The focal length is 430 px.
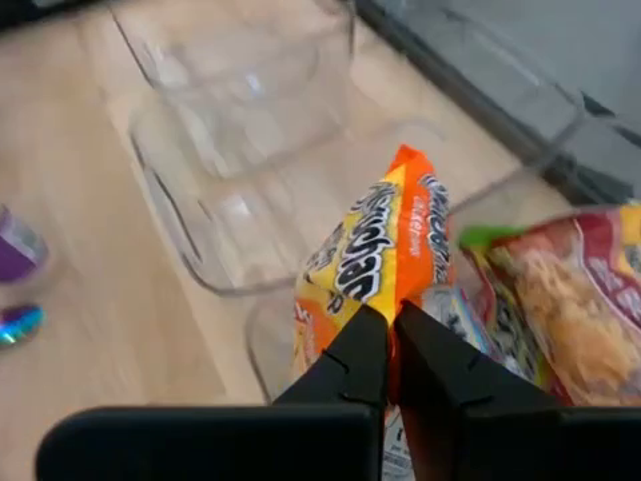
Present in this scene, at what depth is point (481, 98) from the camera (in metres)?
0.39

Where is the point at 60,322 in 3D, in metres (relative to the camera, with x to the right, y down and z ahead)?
(-0.192, 0.061, 0.329)

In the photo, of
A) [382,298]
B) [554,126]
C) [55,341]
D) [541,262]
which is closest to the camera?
[382,298]

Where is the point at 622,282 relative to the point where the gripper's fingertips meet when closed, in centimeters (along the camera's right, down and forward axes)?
(12.9, 0.1, 9.0)

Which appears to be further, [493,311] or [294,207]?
[294,207]

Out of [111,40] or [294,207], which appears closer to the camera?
[294,207]

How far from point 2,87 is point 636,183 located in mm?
652

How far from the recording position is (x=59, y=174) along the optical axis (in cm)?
41.8

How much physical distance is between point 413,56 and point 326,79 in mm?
94

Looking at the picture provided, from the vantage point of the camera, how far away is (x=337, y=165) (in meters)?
0.39

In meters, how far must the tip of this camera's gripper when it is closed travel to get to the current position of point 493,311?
0.15

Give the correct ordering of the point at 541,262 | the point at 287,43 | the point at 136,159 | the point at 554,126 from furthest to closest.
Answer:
the point at 287,43 > the point at 136,159 > the point at 554,126 > the point at 541,262

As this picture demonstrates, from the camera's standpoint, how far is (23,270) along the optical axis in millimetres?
320

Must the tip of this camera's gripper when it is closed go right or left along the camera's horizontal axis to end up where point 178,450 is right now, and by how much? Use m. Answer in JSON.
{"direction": "left", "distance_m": 0.028}

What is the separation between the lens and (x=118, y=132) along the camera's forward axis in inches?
17.42

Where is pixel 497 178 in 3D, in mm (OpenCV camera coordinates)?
(151, -53, 359)

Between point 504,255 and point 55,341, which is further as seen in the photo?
point 55,341

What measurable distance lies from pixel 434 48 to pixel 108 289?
14.92 inches

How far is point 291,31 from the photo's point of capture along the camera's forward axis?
51.2cm

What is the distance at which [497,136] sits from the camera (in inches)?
15.03

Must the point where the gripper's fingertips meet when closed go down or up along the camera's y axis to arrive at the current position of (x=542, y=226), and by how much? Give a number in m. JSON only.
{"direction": "up", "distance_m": 0.027}

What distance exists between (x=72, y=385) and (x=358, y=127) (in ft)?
1.02

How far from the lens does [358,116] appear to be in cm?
42.0

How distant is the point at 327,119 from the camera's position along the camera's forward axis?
0.42 meters

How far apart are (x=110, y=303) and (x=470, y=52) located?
402 mm

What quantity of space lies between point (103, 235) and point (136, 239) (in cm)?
3.1

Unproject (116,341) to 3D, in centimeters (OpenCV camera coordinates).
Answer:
(-14.5, 7.2, 31.6)
